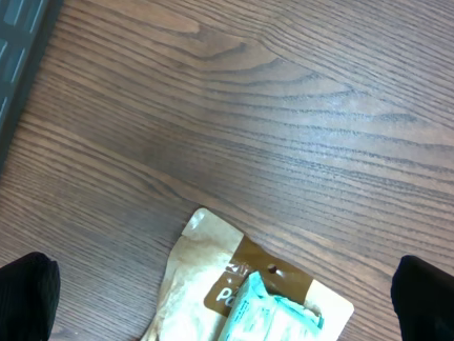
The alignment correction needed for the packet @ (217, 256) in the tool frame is 0.1 cm to the left and 11.6 cm down.
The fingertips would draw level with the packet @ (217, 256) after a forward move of 13.1 cm.
